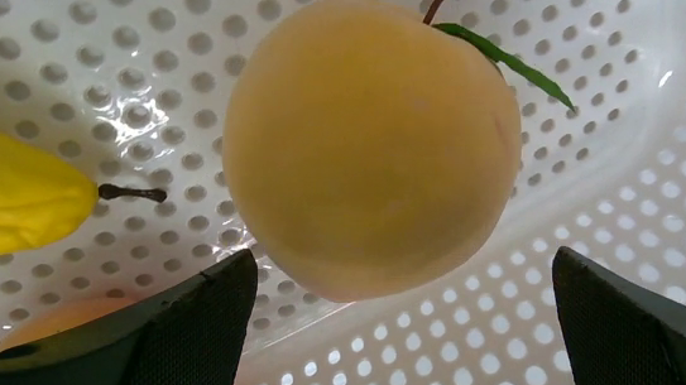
What side-to-side motion aligns the claw with the basket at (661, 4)?
a. 100mm to the left b. 100mm to the right

b

Ignoring left-right and up-down, how far ahead of the fingers along the tool axis is the basket?
a. 173mm b. 97mm

b

